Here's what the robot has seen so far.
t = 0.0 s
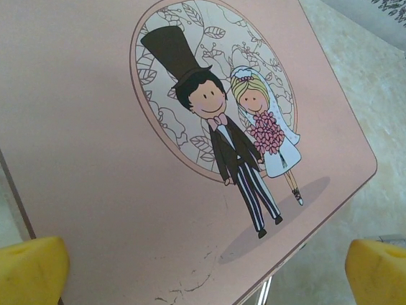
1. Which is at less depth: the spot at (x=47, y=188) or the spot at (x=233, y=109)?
The spot at (x=47, y=188)
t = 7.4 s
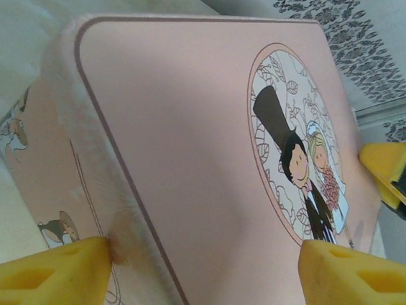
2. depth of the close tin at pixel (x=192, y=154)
Around 93 mm
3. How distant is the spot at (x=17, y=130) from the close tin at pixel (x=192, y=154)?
Around 70 mm
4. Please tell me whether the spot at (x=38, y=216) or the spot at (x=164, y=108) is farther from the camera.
The spot at (x=38, y=216)
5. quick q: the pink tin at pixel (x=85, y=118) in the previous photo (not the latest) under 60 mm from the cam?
No
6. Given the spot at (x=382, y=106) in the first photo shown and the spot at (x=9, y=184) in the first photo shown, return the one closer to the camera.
The spot at (x=9, y=184) in the first photo shown
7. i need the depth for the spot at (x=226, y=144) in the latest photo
Around 107 mm
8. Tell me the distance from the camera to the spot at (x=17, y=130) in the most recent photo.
Around 107 mm
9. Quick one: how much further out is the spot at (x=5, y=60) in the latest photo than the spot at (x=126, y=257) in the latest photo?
Around 54 mm
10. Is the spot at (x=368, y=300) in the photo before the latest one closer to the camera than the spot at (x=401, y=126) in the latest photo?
Yes
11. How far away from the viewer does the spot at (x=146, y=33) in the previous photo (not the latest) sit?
Around 145 mm
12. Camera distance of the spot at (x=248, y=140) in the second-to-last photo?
Around 162 mm
